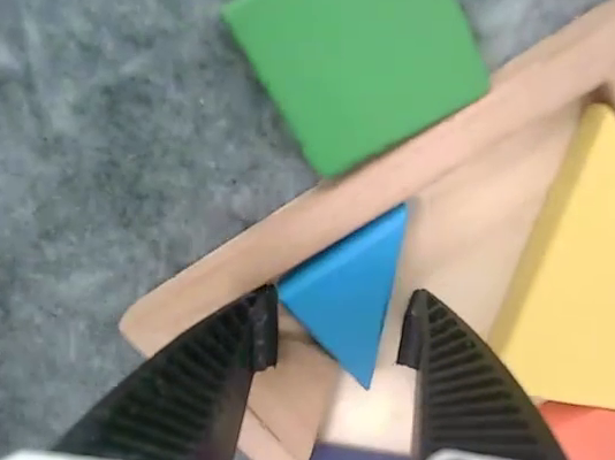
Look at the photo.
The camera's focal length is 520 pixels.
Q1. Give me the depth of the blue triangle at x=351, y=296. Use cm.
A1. 11.6

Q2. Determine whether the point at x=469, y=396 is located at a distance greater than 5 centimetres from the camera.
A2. yes

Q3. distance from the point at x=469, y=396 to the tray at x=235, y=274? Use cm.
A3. 5.6

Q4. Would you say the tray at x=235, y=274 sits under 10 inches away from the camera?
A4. yes

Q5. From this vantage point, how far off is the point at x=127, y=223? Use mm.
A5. 118

